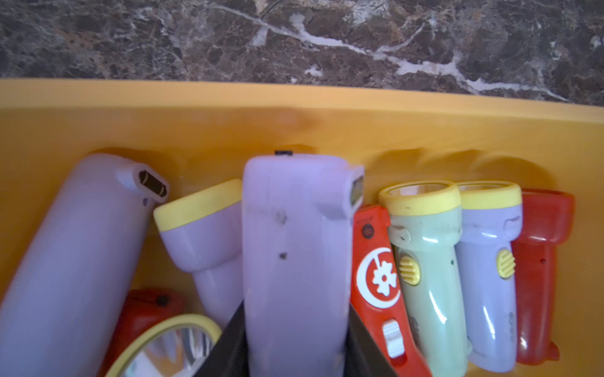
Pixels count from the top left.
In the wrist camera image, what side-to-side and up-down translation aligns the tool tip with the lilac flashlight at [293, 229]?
left by 0.0 inches, then up by 1.9 inches
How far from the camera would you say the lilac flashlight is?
2.5 inches
